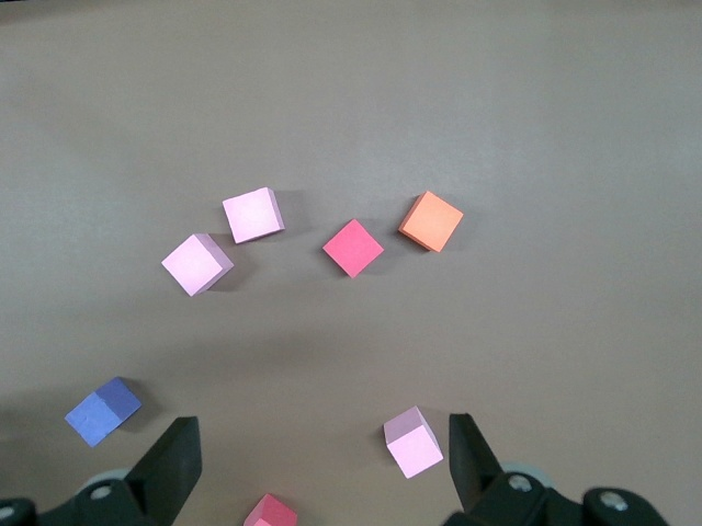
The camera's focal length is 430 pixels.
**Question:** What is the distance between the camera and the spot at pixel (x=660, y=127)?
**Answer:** 62 centimetres

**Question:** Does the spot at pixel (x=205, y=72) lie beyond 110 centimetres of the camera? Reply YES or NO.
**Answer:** NO

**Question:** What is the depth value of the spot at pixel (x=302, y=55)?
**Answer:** 60 centimetres

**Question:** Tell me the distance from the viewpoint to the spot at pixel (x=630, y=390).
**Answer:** 66 centimetres

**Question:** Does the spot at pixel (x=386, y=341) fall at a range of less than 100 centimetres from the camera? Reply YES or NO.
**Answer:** YES

